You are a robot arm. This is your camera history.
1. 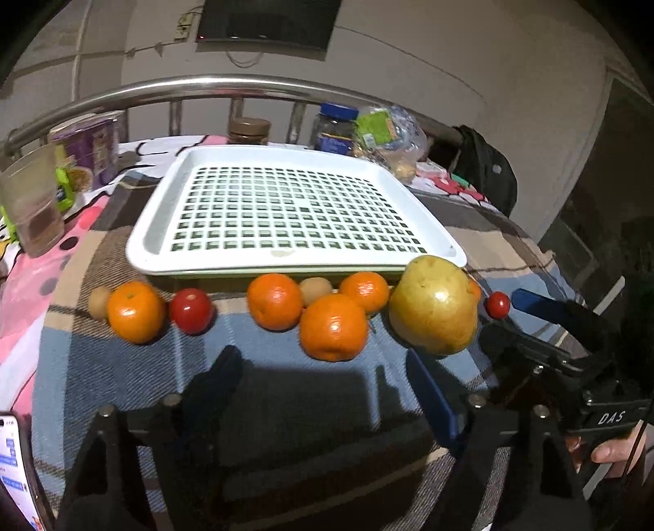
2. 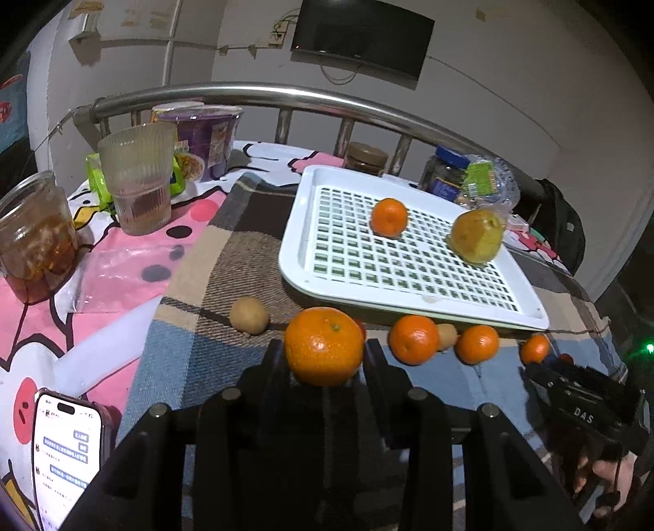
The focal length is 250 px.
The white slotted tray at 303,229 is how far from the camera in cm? 21.6
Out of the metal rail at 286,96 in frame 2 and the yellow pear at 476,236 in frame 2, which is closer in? yellow pear
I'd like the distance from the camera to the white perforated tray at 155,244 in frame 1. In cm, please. 16.9
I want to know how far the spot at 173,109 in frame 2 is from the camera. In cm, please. 27.4
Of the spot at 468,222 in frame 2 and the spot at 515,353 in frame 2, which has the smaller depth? spot at 515,353 in frame 2
